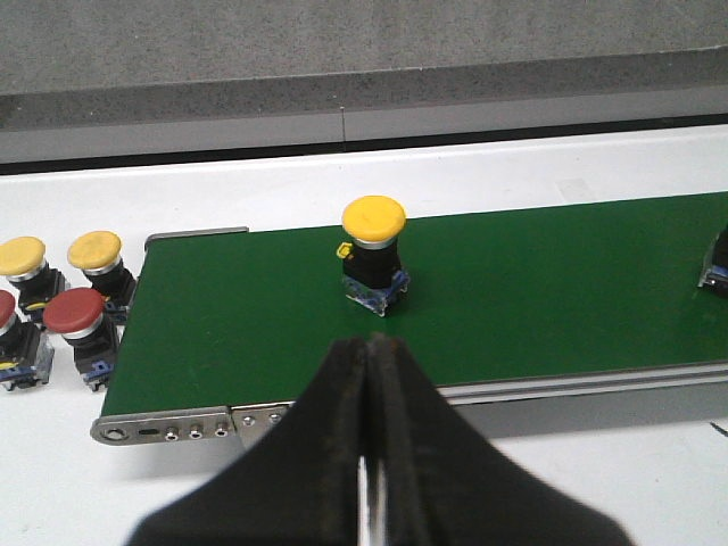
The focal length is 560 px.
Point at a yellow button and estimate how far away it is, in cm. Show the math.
Position in the image: (372, 218)
Opposite edges: (342, 218), (405, 218)
Size in the image = 405 - 342 = 63 px
True size: about 3.6 cm
Depth = focal length * true size / size in the image = 560 * 3.6 / 63 = 32.0 cm
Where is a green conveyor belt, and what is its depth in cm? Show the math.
Position in the image: (577, 289)
Opposite edges: (127, 328), (696, 280)
Size in the image = sqrt((696 - 127)^2 + (328 - 280)^2) = 571 px
True size: about 37.9 cm
Depth = focal length * true size / size in the image = 560 * 37.9 / 571 = 37.2 cm
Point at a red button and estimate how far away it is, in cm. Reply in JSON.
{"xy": [74, 309], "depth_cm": 37.3}
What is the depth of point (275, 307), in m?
0.38
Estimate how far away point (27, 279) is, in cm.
41.6
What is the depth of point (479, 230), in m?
0.42
